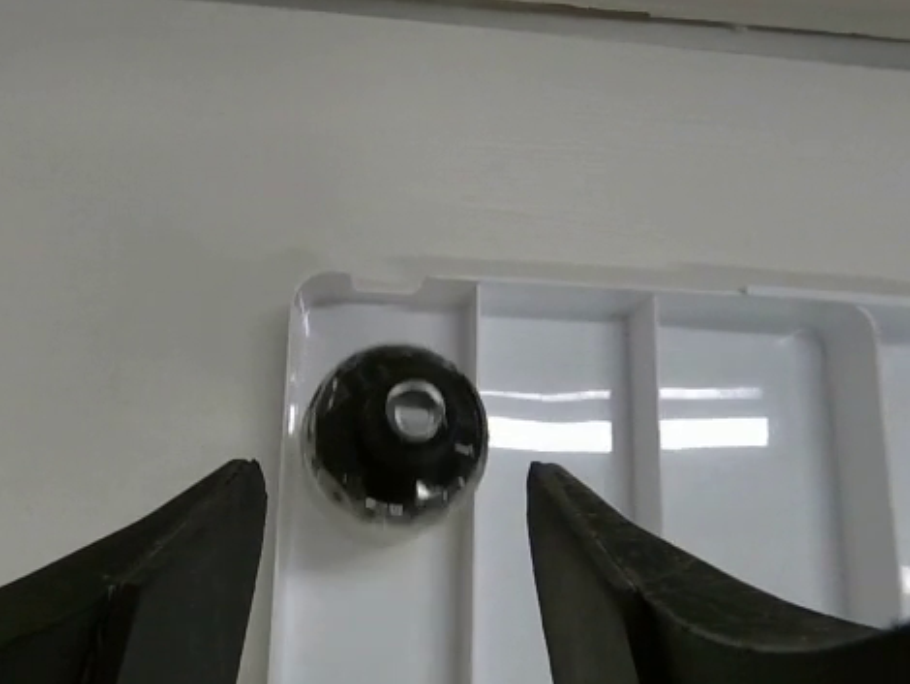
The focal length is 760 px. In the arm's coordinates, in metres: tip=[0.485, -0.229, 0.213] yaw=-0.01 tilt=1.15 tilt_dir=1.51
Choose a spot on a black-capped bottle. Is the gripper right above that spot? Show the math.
Black-capped bottle: pixel (394, 435)
Spot straight below the gripper: (372, 520)
Error right in the image: about 0.005 m
Error up in the image: about 0.022 m
Image right, in the arm's axes = (cos(yaw), sin(yaw)) = (cos(-0.01), sin(-0.01)) = (1.000, -0.010)
Image up, in the arm's axes = (-sin(yaw), cos(yaw)) = (0.010, 1.000)
Move = error right * image right + error up * image up = 0.005 * (1.000, -0.010) + 0.022 * (0.010, 1.000) = (0.005, 0.022) m
Goal = tip + move = (0.485, -0.229) + (0.005, 0.022) = (0.490, -0.207) m
Length of the move = sqrt(0.005^2 + 0.022^2) = 0.023 m
Lined up (within 0.02 m)? 0.023 >= 0.02, so no
